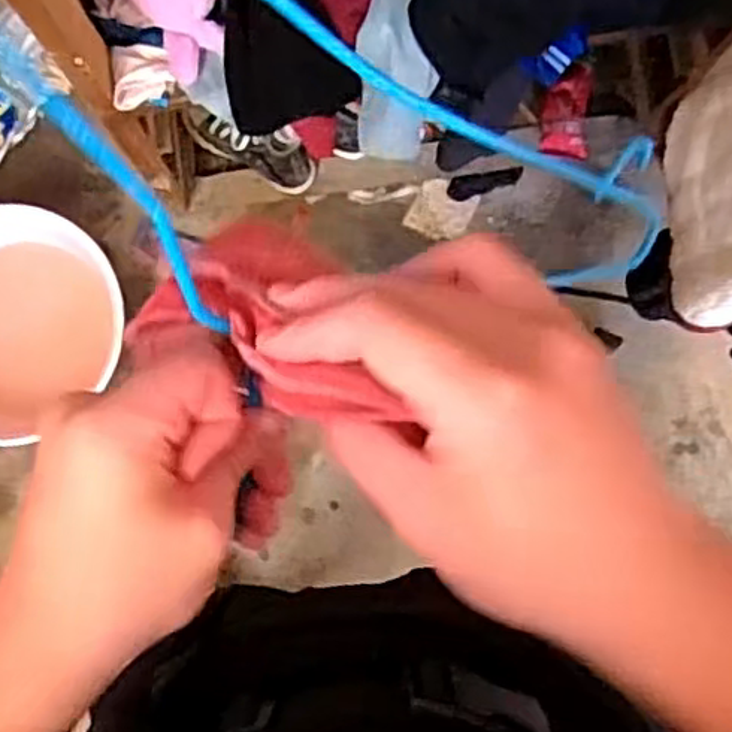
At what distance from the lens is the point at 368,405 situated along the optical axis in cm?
30.3

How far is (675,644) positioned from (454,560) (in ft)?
0.223

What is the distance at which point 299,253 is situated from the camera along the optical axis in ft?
1.227

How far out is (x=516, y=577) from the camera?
276mm

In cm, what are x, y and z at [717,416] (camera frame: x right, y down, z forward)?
(51.8, 7.7, 143.0)

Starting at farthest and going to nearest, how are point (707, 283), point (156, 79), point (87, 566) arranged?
point (156, 79) → point (707, 283) → point (87, 566)

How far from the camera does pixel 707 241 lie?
859 mm

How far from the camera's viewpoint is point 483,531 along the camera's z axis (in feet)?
0.900

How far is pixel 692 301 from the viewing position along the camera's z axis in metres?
0.886

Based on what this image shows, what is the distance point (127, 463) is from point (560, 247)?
1.245m

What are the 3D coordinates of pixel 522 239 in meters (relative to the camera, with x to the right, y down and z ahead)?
(0.240, -0.197, 1.474)

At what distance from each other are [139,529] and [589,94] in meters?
1.277

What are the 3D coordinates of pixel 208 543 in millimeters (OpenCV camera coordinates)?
(-55, 62, 309)

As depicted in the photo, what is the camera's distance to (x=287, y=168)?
4.599ft

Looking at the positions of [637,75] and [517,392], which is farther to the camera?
[637,75]

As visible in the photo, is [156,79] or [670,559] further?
[156,79]

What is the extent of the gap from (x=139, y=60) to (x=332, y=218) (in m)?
0.547

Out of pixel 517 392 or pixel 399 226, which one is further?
pixel 399 226

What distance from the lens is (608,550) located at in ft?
0.912

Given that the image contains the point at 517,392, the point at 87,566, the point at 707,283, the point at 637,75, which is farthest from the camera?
the point at 637,75

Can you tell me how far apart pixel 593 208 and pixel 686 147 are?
1.799 feet

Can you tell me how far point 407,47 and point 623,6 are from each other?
19.8 centimetres

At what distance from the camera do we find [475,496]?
0.897 ft
